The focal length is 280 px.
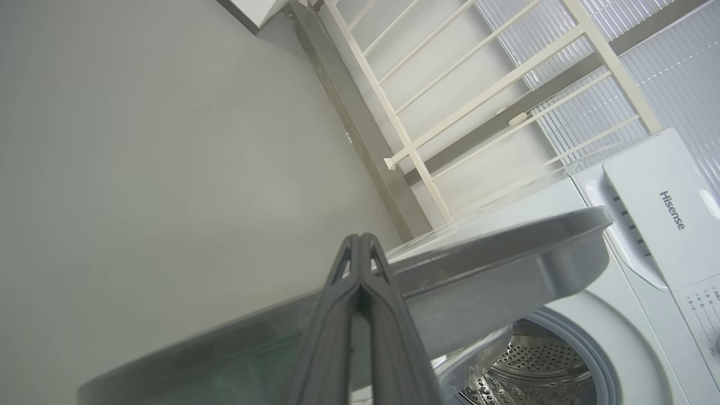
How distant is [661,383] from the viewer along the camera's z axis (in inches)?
14.58

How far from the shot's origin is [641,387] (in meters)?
0.379

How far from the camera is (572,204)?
0.382m

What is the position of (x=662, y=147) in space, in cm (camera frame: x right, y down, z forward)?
(40.3, -6.6, 34.6)

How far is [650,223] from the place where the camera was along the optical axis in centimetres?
36.2

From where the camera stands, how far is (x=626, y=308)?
0.381m

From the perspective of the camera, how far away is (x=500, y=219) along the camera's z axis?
1.382 feet

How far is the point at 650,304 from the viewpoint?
1.219 feet

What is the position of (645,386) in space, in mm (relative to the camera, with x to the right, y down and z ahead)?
(422, 281, 378)

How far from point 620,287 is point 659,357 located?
11.9 cm

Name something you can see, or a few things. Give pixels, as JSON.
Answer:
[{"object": "brand name Hisense", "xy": [672, 208]}]

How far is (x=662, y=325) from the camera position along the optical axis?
367mm
